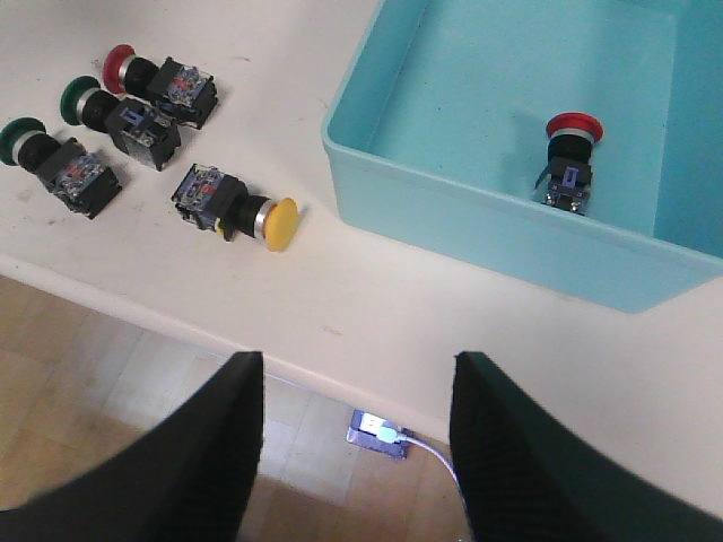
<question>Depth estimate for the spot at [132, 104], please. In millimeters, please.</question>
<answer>Around 395 millimeters</answer>
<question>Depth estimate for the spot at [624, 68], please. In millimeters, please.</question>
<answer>Around 465 millimeters</answer>
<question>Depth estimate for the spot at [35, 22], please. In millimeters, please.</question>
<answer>Around 461 millimeters</answer>
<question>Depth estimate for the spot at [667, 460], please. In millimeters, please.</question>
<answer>Around 344 millimeters</answer>
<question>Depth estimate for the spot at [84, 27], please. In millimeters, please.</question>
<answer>Around 463 millimeters</answer>
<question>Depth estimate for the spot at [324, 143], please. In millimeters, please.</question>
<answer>Around 309 millimeters</answer>
